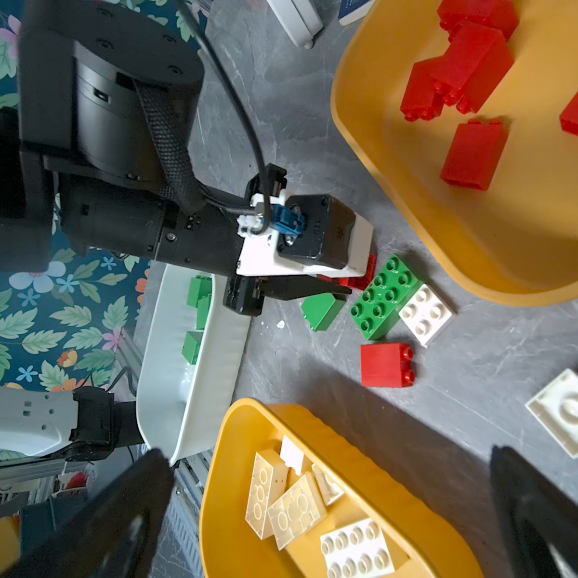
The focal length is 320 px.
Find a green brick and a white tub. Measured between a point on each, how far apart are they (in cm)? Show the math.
Green brick: pixel (393, 285), depth ≈ 25.8 cm
White tub: pixel (197, 382), depth ≈ 36.2 cm
Offset across the image ≈ 22.3 cm
Depth offset = 36.2 - 25.8 = 10.4 cm
Straight-line distance = √(offset across the image² + depth offset²) = √(22.3² + 10.4²) = 24.6 cm
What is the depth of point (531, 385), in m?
0.200
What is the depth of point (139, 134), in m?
0.143
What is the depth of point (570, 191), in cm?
20.1
